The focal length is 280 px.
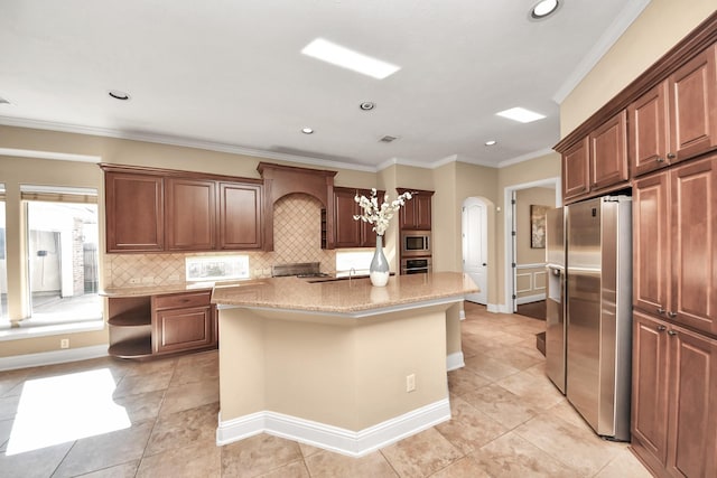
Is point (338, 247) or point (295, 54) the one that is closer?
point (295, 54)

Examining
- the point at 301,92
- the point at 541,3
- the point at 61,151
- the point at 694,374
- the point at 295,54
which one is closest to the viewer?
the point at 694,374

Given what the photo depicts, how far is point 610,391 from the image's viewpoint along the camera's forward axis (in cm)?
188

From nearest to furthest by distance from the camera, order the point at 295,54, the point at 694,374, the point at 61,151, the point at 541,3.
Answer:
the point at 694,374, the point at 541,3, the point at 295,54, the point at 61,151

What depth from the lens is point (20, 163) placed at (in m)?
3.30

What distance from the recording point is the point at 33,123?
319 cm

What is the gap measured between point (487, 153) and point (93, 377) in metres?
6.12

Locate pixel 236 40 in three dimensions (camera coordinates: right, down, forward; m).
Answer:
(-0.88, -1.44, 2.02)

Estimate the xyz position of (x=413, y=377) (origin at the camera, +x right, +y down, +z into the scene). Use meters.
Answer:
(0.41, 1.03, 2.08)

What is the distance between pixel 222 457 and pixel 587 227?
2992 millimetres

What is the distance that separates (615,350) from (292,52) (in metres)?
3.12

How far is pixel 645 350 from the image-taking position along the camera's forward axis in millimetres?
1673

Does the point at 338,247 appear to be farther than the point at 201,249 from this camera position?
Yes

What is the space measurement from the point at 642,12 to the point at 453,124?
191 cm

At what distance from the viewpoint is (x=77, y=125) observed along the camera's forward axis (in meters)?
3.35

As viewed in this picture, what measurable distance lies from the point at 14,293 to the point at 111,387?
1.89 meters

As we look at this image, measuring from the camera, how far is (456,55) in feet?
7.29

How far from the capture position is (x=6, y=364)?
10.3 feet

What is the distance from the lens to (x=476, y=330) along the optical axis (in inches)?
169

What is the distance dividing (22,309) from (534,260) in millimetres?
8260

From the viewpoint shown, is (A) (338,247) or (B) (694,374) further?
(A) (338,247)

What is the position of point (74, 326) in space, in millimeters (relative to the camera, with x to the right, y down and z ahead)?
(-3543, 1090, 3477)

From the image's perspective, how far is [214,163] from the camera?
4117mm
